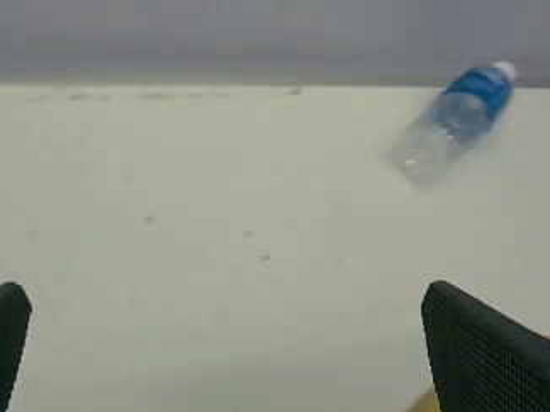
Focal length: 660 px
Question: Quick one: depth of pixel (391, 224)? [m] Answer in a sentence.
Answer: The estimated depth of pixel (391, 224) from the camera is 0.657m.

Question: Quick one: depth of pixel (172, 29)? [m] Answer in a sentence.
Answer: The estimated depth of pixel (172, 29) from the camera is 0.663m.

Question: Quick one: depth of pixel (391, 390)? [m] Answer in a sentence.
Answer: The estimated depth of pixel (391, 390) from the camera is 0.555m.

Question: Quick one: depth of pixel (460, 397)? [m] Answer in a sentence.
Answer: The estimated depth of pixel (460, 397) from the camera is 0.128m.

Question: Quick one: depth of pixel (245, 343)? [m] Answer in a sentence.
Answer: The estimated depth of pixel (245, 343) from the camera is 0.541m.

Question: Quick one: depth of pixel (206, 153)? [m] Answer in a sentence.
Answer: The estimated depth of pixel (206, 153) from the camera is 0.642m.

